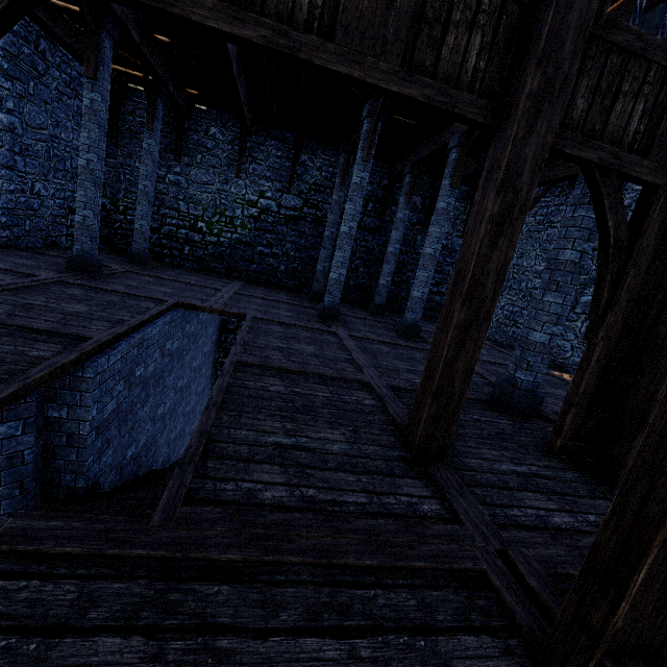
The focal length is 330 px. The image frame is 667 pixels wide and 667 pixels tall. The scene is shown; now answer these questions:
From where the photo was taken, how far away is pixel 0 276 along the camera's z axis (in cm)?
601

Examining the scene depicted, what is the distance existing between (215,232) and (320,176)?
4.89 meters

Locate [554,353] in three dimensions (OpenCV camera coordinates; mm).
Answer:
(6786, 623, 10219)

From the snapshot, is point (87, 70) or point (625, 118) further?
point (87, 70)

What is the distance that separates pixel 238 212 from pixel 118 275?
20.4 feet

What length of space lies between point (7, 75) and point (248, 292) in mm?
7607

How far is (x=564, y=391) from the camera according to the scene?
7.43 m

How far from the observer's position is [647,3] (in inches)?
167

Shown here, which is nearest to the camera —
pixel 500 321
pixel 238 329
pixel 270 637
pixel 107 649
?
pixel 107 649

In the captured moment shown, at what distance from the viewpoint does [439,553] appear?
2109 mm

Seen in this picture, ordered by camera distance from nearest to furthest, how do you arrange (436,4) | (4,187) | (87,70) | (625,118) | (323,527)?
1. (323,527)
2. (436,4)
3. (625,118)
4. (87,70)
5. (4,187)

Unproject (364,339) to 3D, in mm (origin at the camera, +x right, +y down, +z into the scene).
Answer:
(734, 137, 7961)

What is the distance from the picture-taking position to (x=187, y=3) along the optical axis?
2.28m

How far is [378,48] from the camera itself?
252 centimetres

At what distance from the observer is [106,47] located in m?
7.05

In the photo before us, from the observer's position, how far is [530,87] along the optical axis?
8.20 feet

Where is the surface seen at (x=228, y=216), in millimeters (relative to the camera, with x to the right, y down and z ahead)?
(-4252, -4760, 13539)

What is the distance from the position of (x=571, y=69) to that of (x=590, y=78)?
1.85ft

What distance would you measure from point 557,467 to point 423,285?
632cm

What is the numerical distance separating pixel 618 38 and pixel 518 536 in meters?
4.10

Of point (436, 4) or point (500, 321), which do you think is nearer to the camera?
point (436, 4)

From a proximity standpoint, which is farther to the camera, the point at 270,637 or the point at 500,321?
the point at 500,321

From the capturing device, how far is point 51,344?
3838 millimetres
